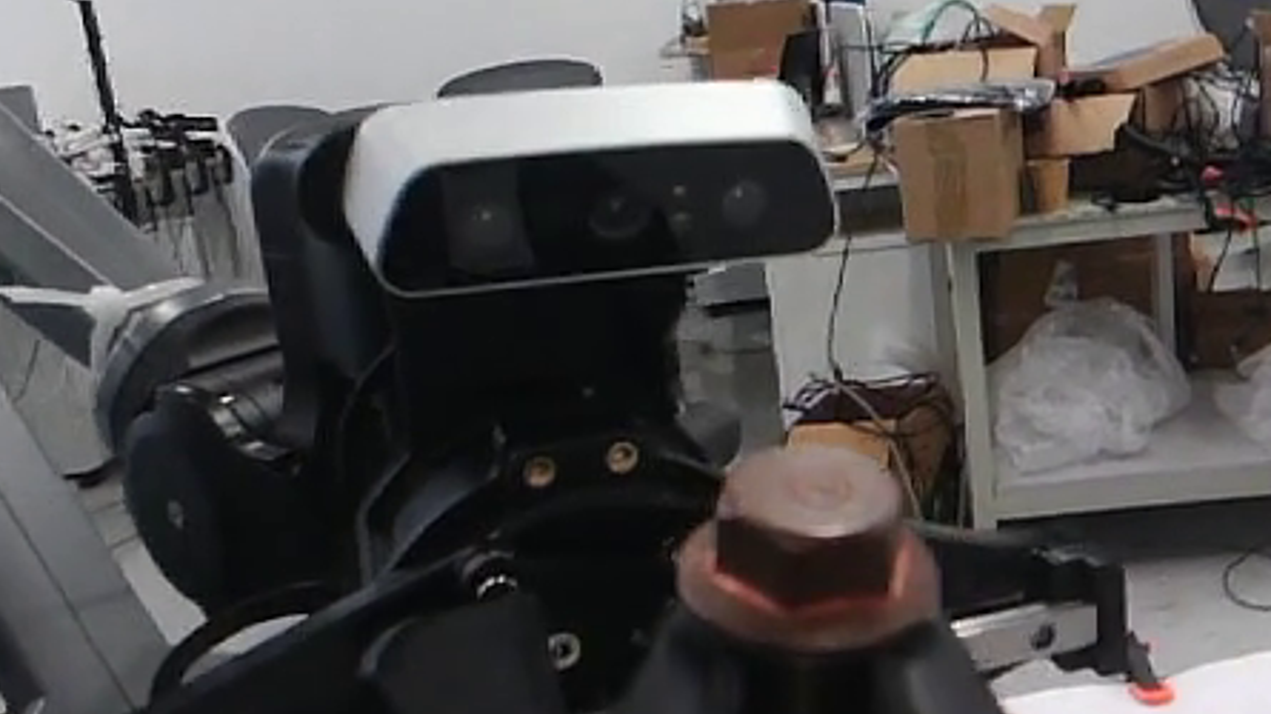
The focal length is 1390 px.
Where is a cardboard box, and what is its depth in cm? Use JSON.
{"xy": [955, 158], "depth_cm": 207.6}
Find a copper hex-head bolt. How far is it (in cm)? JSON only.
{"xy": [809, 564], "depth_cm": 9.7}
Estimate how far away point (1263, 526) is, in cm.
240.1
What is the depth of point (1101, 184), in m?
2.265
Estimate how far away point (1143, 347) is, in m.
2.485
